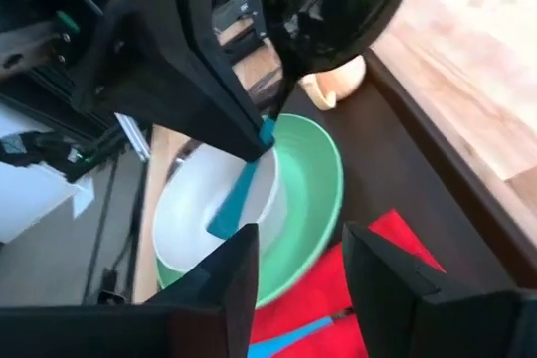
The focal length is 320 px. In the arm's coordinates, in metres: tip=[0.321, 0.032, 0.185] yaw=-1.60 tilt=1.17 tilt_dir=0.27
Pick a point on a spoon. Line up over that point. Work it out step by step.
Spoon: pixel (323, 31)
Spot straight below the gripper: (433, 349)
Offset right in the picture ≈ 0.033 m, after correcting for the viewing angle (in raw pixels, the point is left of the landing spot)
Offset up in the picture ≈ 0.042 m
Picture right, in the arm's axes = (cos(yaw), sin(yaw)) = (cos(-1.60), sin(-1.60)) = (-0.029, -1.000)
Picture up, in the arm's axes = (-sin(yaw), cos(yaw)) = (1.000, -0.029)
Move = offset right × picture right + offset up × picture up = 0.033 × (-0.029, -1.000) + 0.042 × (1.000, -0.029) = (0.041, -0.034) m
Target = tip + move = (0.321, 0.032) + (0.041, -0.034) = (0.362, -0.002) m
Length of the move = √(0.041² + (-0.034)²) = 0.053 m
Already lined up (within 0.02 m)? 0.053 ≥ 0.02, so no
